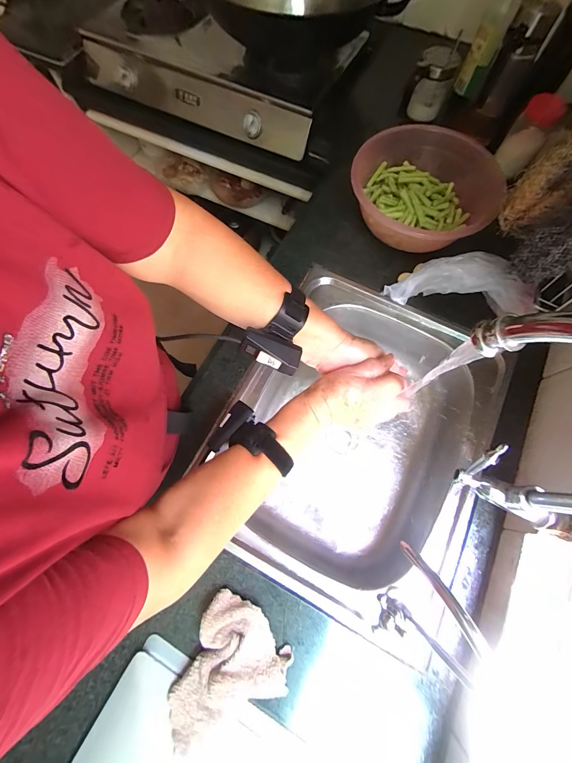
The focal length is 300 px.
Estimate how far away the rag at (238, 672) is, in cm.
35.9
